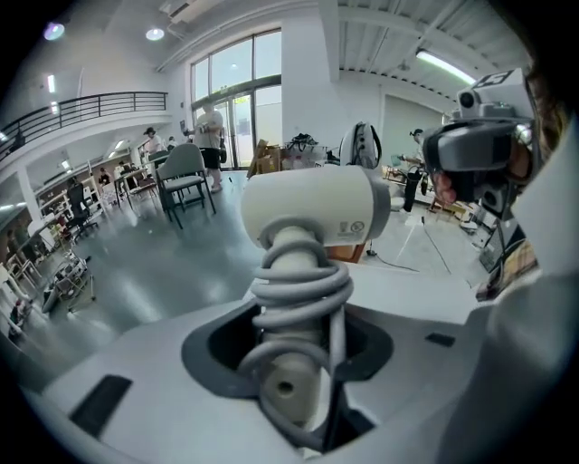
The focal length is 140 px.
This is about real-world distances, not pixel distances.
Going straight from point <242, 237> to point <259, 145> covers 260 centimetres.
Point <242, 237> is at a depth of 110 centimetres.
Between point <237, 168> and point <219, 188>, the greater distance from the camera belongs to point <237, 168>.
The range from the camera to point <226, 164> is 399 centimetres.
